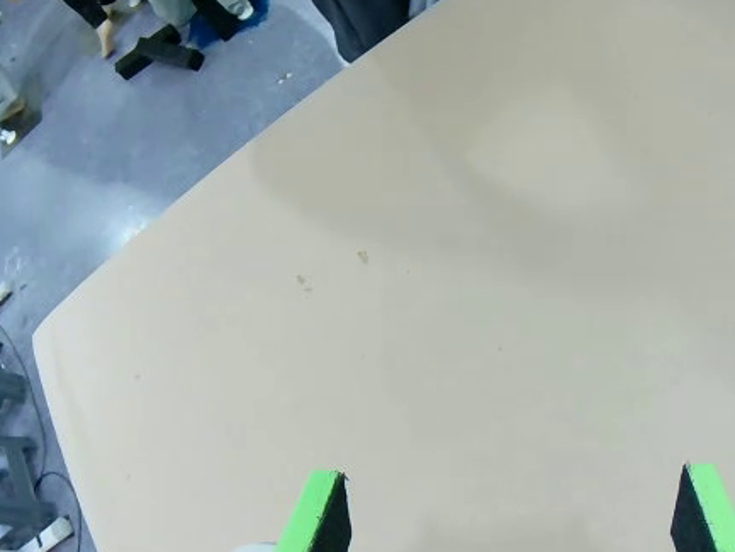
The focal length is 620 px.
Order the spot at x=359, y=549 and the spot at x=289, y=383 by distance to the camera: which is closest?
spot at x=359, y=549
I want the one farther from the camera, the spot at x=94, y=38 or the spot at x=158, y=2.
spot at x=94, y=38
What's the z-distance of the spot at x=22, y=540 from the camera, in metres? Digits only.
1.62
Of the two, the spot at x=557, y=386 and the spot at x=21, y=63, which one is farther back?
spot at x=21, y=63
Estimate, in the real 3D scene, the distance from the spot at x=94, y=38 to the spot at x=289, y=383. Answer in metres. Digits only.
2.48
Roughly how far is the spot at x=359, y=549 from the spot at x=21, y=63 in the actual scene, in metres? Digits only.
3.04
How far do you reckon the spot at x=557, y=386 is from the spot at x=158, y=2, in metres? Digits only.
2.09
